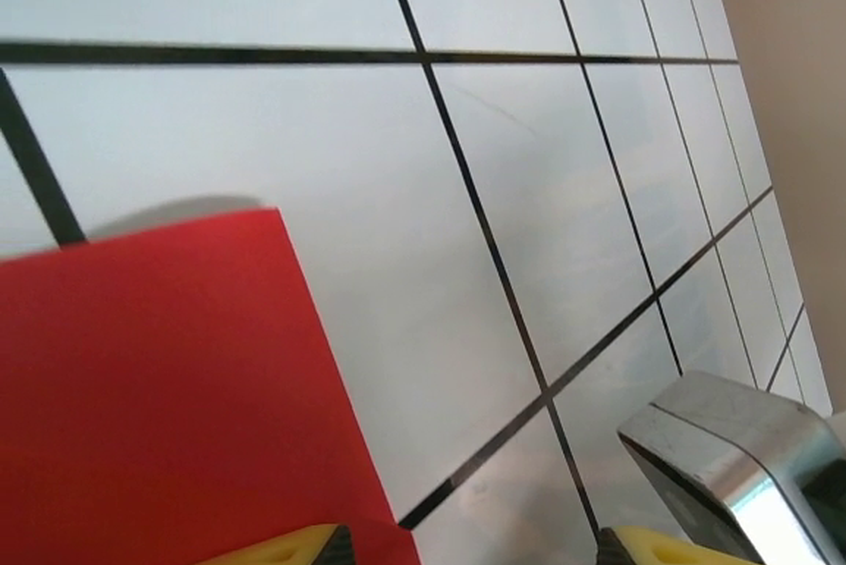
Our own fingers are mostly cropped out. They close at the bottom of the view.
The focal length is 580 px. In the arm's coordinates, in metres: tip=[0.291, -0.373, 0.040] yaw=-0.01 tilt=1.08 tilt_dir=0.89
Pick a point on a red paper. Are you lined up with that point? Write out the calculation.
Red paper: pixel (181, 432)
Going straight down, the gripper lands at: (368, 547)
Offset right in the image ≈ -0.038 m
Offset up in the image ≈ 0.018 m
Image right, in the arm's axes = (cos(yaw), sin(yaw)) = (cos(-0.01), sin(-0.01)) = (1.000, -0.010)
Image up, in the arm's axes = (-sin(yaw), cos(yaw)) = (0.010, 1.000)
Move = offset right × image right + offset up × image up = -0.038 × (1.000, -0.010) + 0.018 × (0.010, 1.000) = (-0.038, 0.018) m
Goal = tip + move = (0.291, -0.373) + (-0.038, 0.018) = (0.253, -0.355) m
Distance to move = √((-0.038)² + 0.018²) = 0.042 m
Lined up (within 0.02 m)? 0.042 ≥ 0.02, so no
